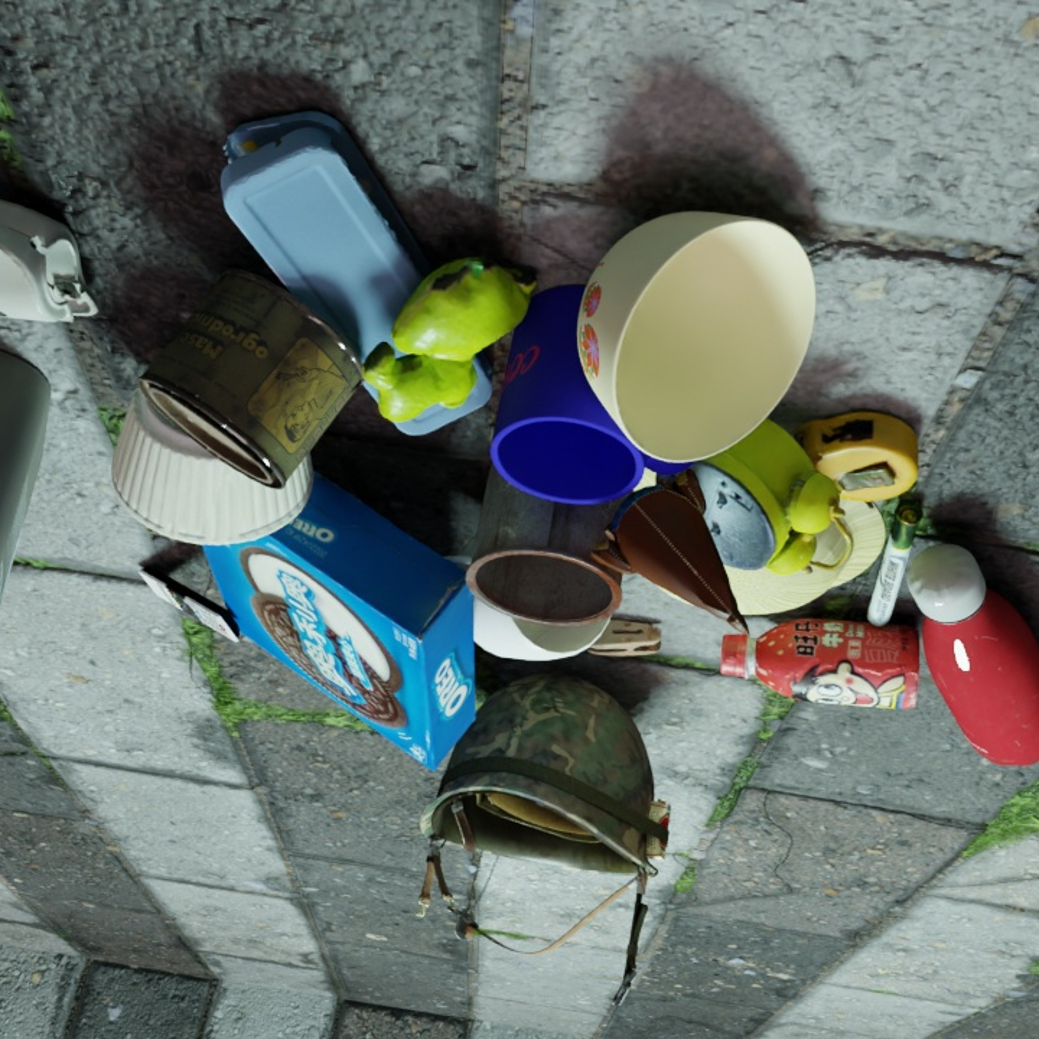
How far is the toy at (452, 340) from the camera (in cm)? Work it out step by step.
Endpoints: (497, 264), (387, 420)
Actual size ≈ 9.7 cm
Size in the image = √((497 - 387)² + (420 - 264)²) = 191 px
Focal length ≈ 1320 px
Depth = focal length × actual size / size in the image = 1320 × 9.7 / 191 = 67.0 cm
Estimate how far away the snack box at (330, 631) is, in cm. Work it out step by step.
Endpoints: (207, 546), (465, 732)
Actual size ≈ 21.3 cm
Size in the image = √((465 - 207)² + (732 - 546)²) = 318 px
Depth = focal length × actual size / size in the image = 1320 × 21.3 / 318 = 88.4 cm
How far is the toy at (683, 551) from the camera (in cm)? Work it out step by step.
Endpoints: (685, 471), (740, 632)
Actual size ≈ 9.2 cm
Size in the image = √((740 - 685)² + (632 - 471)²) = 170 px
Depth = focal length × actual size / size in the image = 1320 × 9.2 / 170 = 71.4 cm
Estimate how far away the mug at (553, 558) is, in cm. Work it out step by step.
Endpoints: (466, 575), (620, 575)
Actual size ≈ 9.2 cm
Size in the image = 620 - 466 = 154 px
Depth = focal length × actual size / size in the image = 1320 × 9.2 / 154 = 78.9 cm
